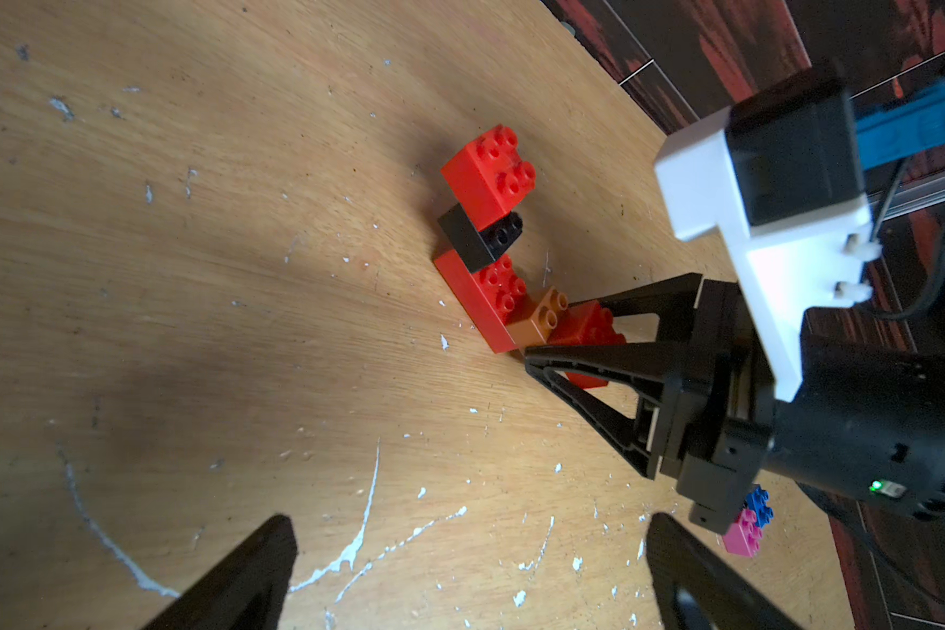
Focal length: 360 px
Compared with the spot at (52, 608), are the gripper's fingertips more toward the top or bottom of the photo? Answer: The gripper's fingertips are nearer the top of the photo than the spot at (52, 608).
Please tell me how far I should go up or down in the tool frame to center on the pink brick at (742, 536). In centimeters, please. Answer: Measured in the wrist cam image, the pink brick at (742, 536)'s vertical distance from the end effector's aim line is 22 centimeters down.
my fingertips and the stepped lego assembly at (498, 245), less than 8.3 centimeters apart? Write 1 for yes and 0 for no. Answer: 0
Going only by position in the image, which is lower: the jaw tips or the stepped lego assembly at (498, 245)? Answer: In the image, the jaw tips appear lower than the stepped lego assembly at (498, 245).
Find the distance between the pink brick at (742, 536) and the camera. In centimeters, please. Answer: In camera coordinates, the pink brick at (742, 536) has a depth of 33 centimeters.
